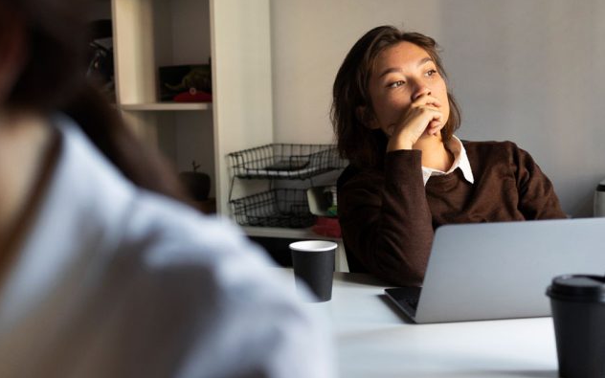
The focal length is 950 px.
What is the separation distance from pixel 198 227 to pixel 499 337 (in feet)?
3.26

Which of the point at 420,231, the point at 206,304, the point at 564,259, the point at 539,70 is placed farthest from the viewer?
the point at 539,70

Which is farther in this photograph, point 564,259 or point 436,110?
point 436,110

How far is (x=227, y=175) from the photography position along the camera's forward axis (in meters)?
3.43

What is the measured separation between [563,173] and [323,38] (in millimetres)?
1010

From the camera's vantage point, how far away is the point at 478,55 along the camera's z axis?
335 cm

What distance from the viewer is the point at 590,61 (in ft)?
10.5

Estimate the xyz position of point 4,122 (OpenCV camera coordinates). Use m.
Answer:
(-0.18, -0.04, 0.59)

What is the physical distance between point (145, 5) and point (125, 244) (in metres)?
3.17

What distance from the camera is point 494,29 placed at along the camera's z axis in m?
3.32

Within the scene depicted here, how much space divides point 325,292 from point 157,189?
103 cm

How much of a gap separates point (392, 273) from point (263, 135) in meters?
1.82

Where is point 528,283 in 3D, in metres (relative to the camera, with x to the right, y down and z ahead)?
(0.37, 0.16, 1.55)

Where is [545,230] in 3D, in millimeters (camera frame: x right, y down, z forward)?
(373, 63, 1464)

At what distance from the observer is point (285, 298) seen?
575mm

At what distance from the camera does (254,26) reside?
3.56m

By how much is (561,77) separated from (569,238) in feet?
6.17

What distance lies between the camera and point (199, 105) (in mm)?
3411

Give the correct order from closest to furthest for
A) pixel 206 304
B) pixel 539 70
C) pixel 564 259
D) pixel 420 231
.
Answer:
1. pixel 206 304
2. pixel 564 259
3. pixel 420 231
4. pixel 539 70

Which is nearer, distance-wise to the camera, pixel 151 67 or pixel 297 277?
pixel 297 277

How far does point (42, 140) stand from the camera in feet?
2.04

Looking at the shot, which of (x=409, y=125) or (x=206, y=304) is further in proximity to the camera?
(x=409, y=125)

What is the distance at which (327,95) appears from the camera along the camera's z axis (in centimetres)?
359
